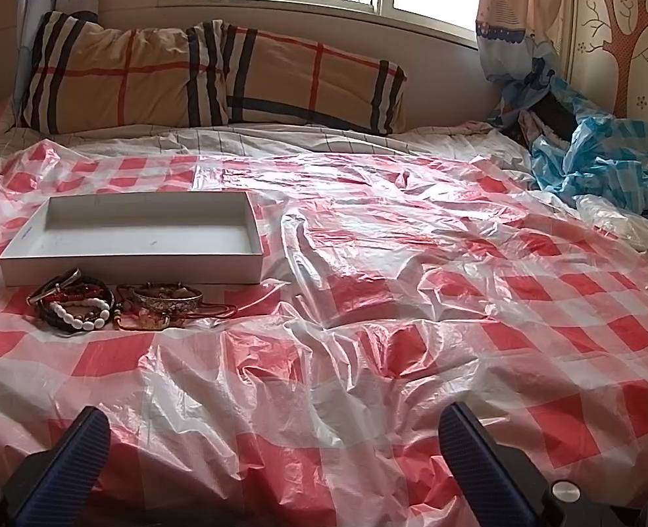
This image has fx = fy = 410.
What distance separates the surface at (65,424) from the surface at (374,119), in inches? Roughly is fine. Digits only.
49

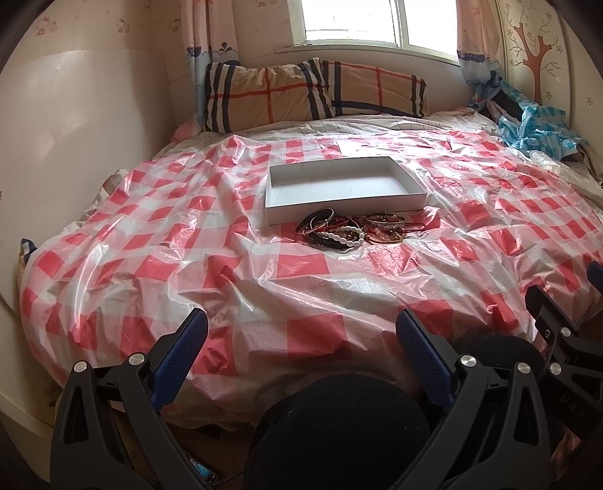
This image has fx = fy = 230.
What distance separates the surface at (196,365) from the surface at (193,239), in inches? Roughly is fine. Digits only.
9

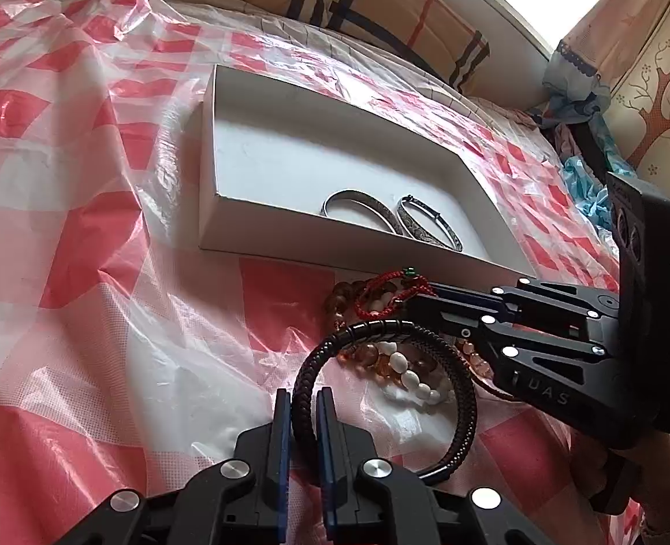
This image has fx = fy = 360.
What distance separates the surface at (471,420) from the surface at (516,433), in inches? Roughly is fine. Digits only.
3

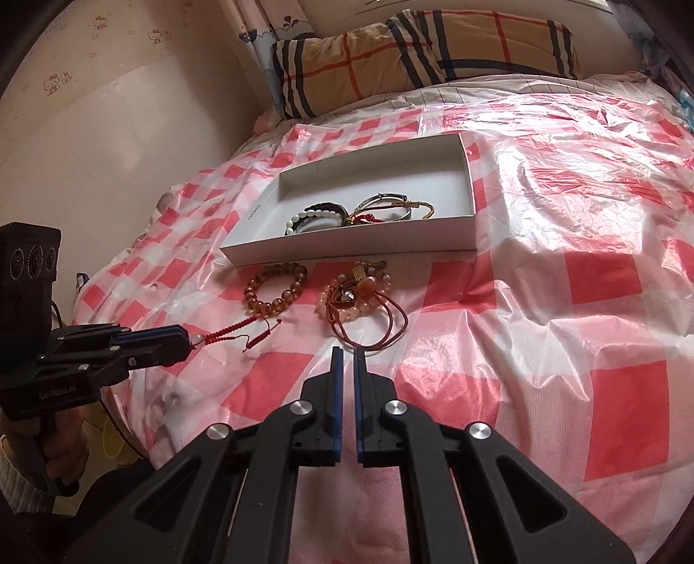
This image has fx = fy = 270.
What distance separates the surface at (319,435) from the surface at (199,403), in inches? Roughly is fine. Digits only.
5

